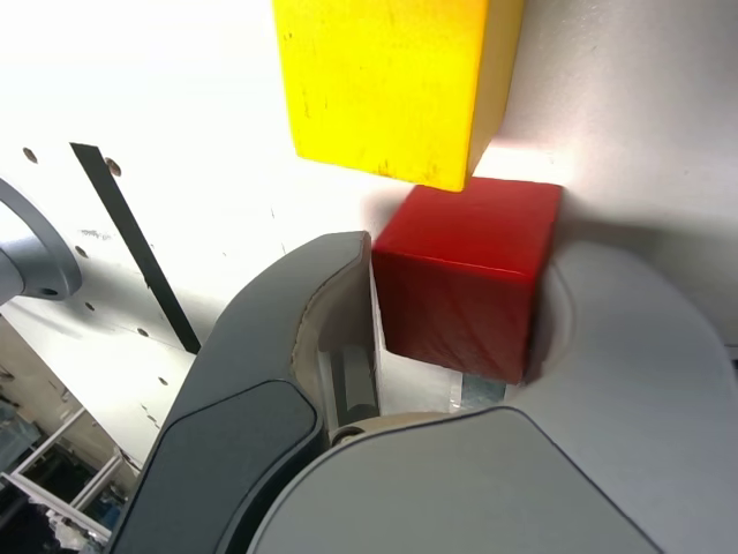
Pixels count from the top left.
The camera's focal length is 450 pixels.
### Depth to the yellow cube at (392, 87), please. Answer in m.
0.082 m.

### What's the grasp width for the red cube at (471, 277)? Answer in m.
0.038 m.

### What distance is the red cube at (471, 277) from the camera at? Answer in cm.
10.0 cm.

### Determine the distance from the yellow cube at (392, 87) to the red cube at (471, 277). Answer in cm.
4.3 cm.

